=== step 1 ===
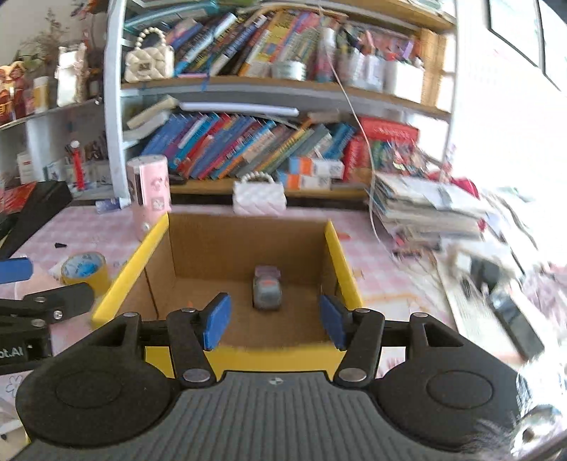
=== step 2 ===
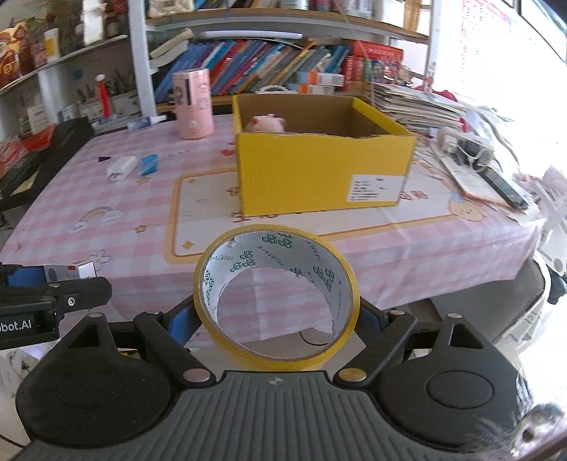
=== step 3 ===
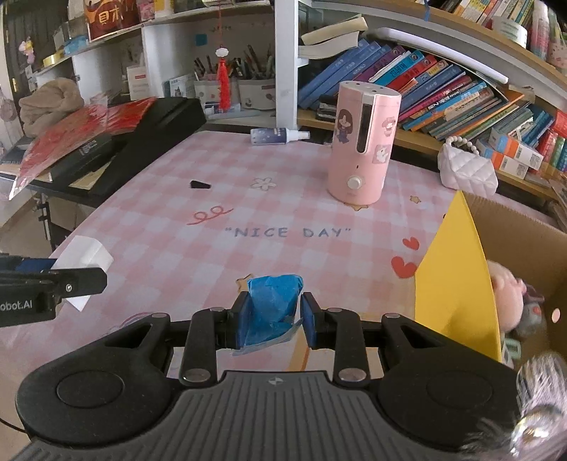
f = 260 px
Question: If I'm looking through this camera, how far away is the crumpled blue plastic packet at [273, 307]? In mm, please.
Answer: 132

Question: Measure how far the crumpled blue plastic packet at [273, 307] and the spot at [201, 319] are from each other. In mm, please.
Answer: 54

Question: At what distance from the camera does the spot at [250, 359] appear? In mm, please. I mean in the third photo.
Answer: 209

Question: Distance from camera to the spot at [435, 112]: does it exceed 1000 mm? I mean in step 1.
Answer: no

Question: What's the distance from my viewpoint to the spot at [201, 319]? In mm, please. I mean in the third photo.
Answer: 84

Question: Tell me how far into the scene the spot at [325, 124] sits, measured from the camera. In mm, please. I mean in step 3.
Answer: 510

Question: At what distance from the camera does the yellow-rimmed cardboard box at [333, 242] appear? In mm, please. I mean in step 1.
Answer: 334

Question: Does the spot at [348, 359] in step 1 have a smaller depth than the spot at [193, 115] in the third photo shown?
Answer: yes

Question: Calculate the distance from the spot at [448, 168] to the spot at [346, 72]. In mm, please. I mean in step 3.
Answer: 293

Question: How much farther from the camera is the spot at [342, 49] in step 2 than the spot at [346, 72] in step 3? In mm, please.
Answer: 242

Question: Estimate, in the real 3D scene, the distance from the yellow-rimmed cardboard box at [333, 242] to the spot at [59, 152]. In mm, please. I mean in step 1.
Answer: 1060

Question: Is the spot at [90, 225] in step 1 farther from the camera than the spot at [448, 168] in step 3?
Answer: yes

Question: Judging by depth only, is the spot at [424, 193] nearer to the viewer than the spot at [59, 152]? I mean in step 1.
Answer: yes

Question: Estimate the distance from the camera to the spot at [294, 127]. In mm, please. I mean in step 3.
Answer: 523

